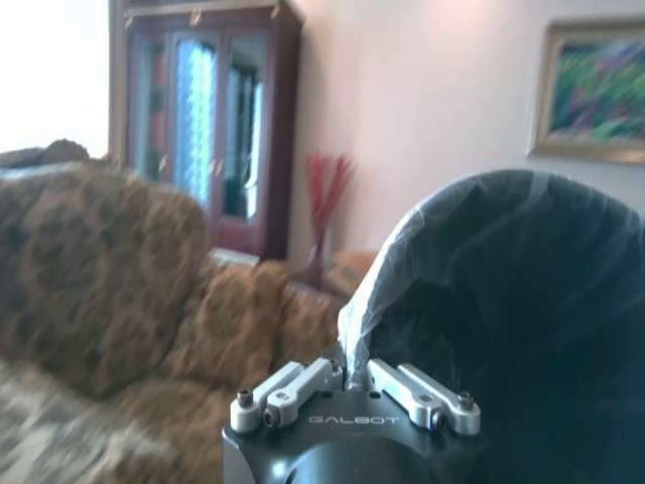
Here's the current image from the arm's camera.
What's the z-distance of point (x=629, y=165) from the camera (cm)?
Depth: 201.1 centimeters.
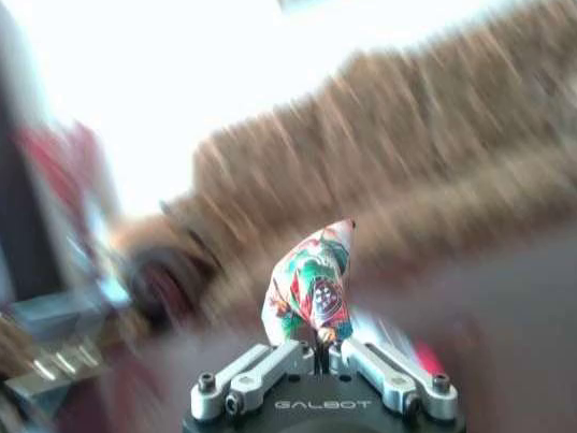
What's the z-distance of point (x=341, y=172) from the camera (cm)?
Depth: 110.5 centimeters.
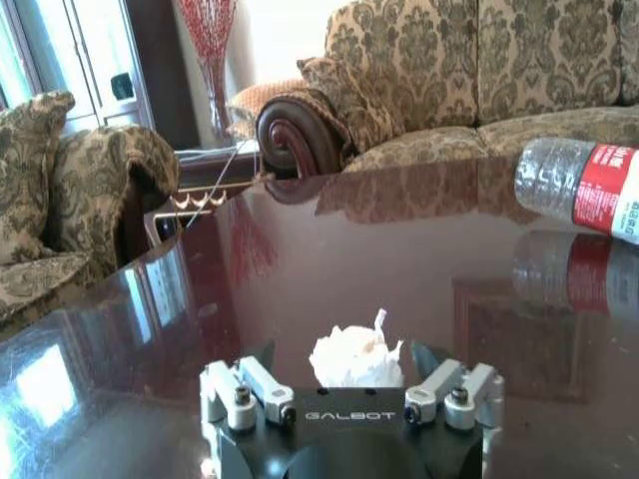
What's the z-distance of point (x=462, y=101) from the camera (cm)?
Depth: 145.3 centimeters.
